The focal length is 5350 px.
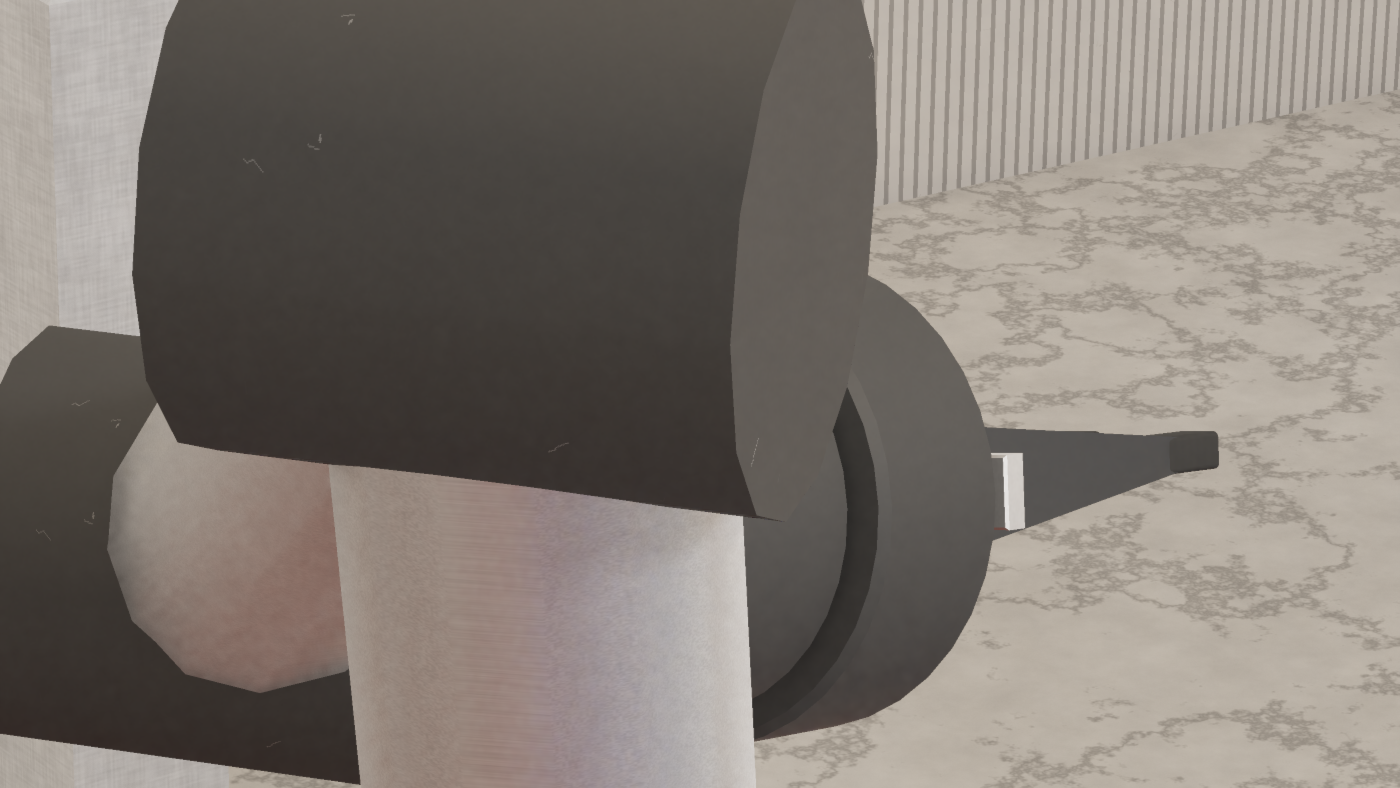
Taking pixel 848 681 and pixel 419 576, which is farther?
pixel 848 681

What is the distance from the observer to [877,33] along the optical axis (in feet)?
15.680

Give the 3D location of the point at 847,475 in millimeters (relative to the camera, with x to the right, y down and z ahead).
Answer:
(24, 13, 885)

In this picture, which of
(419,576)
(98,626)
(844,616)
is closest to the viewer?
(419,576)

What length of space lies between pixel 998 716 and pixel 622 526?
3.244 meters

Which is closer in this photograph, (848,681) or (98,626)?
(98,626)

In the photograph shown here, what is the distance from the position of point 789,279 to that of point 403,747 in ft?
0.261

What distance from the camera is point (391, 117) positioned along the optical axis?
58.6cm

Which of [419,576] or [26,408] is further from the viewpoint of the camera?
[26,408]

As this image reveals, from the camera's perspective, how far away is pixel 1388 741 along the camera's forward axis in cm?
381.1

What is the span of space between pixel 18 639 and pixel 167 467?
0.078 meters

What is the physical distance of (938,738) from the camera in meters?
3.805

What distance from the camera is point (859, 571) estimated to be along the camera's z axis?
88.5cm

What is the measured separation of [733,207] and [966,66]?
4.292m

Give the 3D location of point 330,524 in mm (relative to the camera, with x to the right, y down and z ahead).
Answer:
(-47, 16, 676)

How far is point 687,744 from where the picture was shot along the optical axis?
2.081 ft

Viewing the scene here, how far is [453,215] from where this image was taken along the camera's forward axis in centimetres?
58.3

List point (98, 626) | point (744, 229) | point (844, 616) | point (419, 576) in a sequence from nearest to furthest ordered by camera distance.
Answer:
1. point (744, 229)
2. point (419, 576)
3. point (98, 626)
4. point (844, 616)

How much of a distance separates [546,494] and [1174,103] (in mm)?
4439

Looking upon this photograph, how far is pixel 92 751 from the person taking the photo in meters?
3.006

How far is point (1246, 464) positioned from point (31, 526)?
354.2 cm

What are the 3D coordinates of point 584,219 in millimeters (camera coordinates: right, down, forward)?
(-12, -19, 579)

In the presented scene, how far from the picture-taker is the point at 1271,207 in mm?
4855
